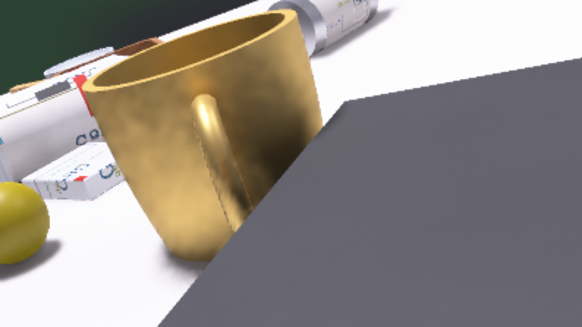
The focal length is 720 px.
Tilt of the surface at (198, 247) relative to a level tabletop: 78 deg
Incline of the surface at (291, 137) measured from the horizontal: 84 deg
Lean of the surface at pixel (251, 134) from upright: 4 deg
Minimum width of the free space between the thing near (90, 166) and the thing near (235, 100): 93 millimetres
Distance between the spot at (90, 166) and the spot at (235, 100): 210 millimetres
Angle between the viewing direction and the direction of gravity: 71 deg
